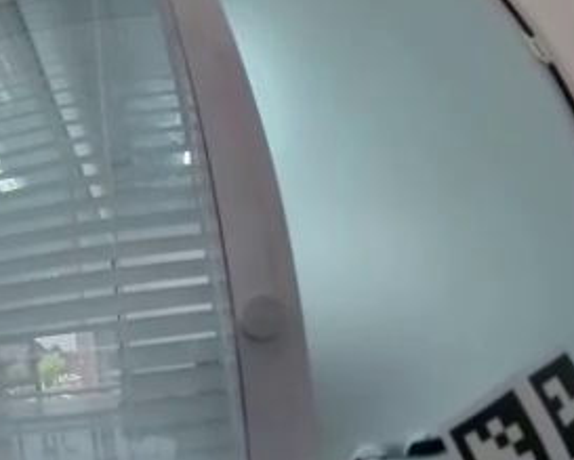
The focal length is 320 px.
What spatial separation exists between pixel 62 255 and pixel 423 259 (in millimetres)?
320

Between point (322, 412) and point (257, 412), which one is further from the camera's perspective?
point (322, 412)

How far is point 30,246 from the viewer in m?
0.184

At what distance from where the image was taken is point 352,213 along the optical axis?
31.6 cm

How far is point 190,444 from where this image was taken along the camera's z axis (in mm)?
176

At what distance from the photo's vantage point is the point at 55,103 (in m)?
0.236

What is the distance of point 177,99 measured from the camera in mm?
272

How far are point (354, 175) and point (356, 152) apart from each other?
28 millimetres

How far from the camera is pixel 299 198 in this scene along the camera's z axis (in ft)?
0.998

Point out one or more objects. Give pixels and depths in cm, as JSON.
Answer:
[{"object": "post", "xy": [249, 232], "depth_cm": 24.1}, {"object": "round knob", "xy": [259, 316], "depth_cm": 22.0}]

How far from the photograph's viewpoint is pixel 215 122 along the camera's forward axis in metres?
0.269

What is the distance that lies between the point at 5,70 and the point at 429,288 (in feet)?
1.489

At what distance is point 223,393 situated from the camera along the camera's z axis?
197mm

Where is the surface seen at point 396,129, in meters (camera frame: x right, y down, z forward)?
(0.121, -0.111, 0.383)

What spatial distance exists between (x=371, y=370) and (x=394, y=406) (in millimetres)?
41

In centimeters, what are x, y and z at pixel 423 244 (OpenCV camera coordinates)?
(13.3, 0.9, 33.6)

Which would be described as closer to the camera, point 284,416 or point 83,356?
point 83,356

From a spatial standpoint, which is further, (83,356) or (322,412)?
(322,412)
